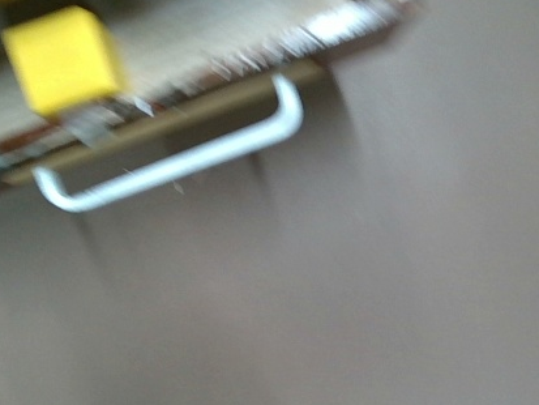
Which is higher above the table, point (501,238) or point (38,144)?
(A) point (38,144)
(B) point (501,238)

(A) point (38,144)

